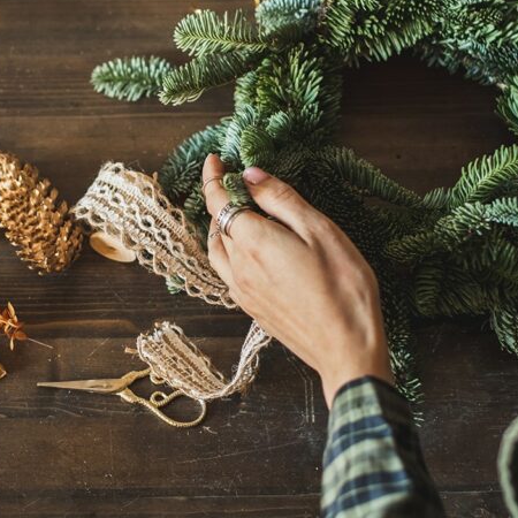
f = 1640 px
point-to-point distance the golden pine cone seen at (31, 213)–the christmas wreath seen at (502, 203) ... 305mm.
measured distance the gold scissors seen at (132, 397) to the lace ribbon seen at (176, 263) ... 89mm.
